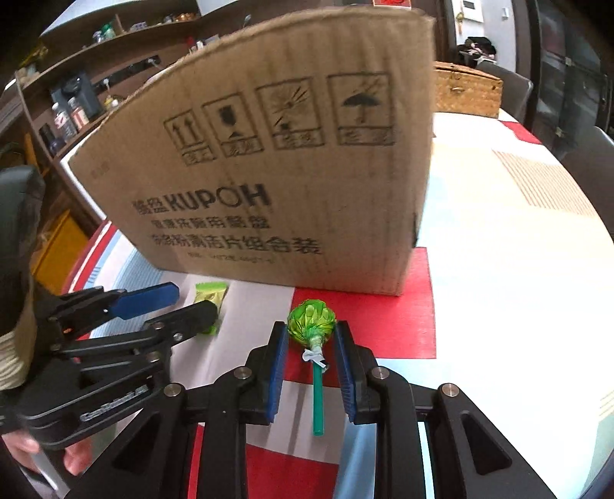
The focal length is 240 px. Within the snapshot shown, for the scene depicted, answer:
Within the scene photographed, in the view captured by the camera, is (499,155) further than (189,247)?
Yes

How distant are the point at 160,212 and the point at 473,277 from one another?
21.3 centimetres

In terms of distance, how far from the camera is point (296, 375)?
5.15 inches

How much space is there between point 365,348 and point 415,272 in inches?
3.40

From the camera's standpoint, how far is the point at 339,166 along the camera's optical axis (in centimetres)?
7.5

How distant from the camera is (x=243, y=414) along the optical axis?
0.061 meters

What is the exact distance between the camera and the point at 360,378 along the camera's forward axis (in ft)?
0.242

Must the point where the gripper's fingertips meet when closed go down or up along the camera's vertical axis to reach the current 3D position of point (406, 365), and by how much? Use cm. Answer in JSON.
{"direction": "down", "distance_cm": 2.2}

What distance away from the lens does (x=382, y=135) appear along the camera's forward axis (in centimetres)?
6.1

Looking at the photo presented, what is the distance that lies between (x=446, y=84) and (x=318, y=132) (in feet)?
1.379

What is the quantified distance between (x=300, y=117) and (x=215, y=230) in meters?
0.085

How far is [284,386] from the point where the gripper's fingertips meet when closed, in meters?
0.040

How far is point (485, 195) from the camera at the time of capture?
18.4 cm

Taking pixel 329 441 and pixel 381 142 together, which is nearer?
pixel 381 142

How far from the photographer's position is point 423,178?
0.231 ft

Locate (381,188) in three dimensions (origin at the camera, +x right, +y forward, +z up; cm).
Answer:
(2.5, 7.9, 2.7)

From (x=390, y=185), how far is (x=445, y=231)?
0.124 m

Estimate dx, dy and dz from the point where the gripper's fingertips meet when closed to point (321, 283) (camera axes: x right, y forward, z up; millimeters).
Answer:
(6, 24, 24)

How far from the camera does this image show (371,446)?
98 mm

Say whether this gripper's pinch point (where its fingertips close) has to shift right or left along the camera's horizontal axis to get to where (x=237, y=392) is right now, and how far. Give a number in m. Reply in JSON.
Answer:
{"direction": "left", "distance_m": 0.024}

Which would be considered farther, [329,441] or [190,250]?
[190,250]

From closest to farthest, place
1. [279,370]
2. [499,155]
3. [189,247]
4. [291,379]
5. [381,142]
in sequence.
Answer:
[381,142]
[279,370]
[291,379]
[189,247]
[499,155]

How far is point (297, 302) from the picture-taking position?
16.0cm

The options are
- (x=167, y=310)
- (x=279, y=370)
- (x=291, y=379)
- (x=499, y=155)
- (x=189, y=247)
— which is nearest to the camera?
(x=279, y=370)

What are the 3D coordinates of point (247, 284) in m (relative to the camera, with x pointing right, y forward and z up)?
(-0.048, 0.176, -0.015)

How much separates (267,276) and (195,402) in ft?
0.353

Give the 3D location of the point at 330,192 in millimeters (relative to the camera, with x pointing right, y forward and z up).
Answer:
(7, 86, 27)
